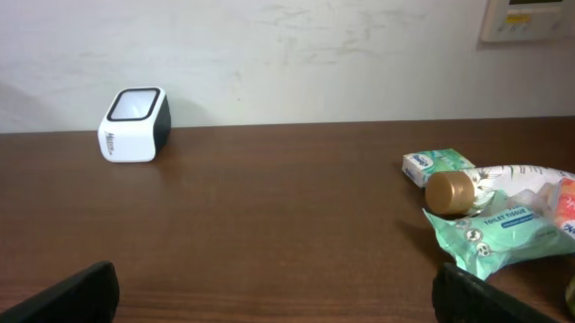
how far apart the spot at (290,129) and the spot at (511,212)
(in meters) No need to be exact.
0.37 metres.
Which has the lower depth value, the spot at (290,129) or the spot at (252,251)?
The spot at (252,251).
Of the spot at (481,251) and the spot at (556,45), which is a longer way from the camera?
The spot at (556,45).
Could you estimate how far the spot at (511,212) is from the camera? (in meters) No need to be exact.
0.31 metres.
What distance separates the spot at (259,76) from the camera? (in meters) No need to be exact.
0.59 metres.
